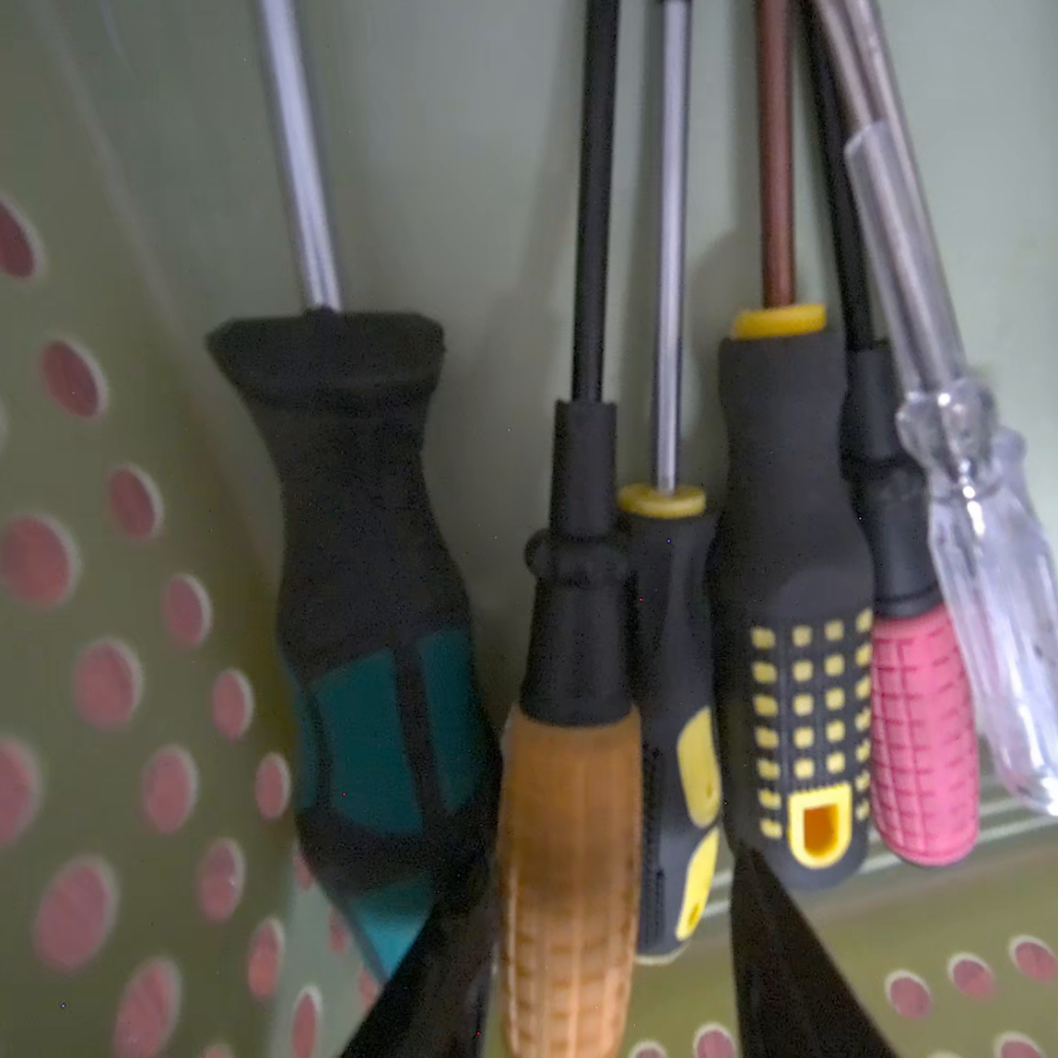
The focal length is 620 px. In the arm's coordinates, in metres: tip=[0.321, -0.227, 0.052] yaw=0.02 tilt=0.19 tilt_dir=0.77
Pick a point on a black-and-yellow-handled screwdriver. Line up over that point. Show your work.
Black-and-yellow-handled screwdriver: at (665, 522)
Where the gripper would land: (622, 864)
Offset right in the image ≈ 0.010 m
Offset up in the image ≈ 0.046 m
Image right, in the arm's axes = (cos(yaw), sin(yaw)) = (cos(0.02), sin(0.02)) = (1.000, 0.020)
Image up, in the arm's axes = (-sin(yaw), cos(yaw)) = (-0.020, 1.000)
Move = offset right · image right + offset up · image up = 0.010 · (1.000, 0.020) + 0.046 · (-0.020, 1.000) = (0.009, 0.046) m
Target = tip + move = (0.321, -0.227) + (0.009, 0.046) = (0.330, -0.181) m
Length of the move = √(0.009² + 0.046²) = 0.047 m
Lined up before the move (within 0.02 m)? 0.047 ≥ 0.02, so no
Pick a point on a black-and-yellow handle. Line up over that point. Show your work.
Black-and-yellow handle: at (789, 553)
Where the gripper would land: (622, 864)
Offset right in the image ≈ 0.028 m
Offset up in the image ≈ 0.042 m
Image right, in the arm's axes = (cos(yaw), sin(yaw)) = (cos(0.02), sin(0.02)) = (1.000, 0.020)
Image up, in the arm's axes = (-sin(yaw), cos(yaw)) = (-0.020, 1.000)
Move = offset right · image right + offset up · image up = 0.028 · (1.000, 0.020) + 0.042 · (-0.020, 1.000) = (0.027, 0.043) m
Target = tip + move = (0.321, -0.227) + (0.027, 0.043) = (0.348, -0.184) m
Length of the move = √(0.027² + 0.043²) = 0.051 m
Lined up before the move (within 0.02 m)? 0.051 ≥ 0.02, so no
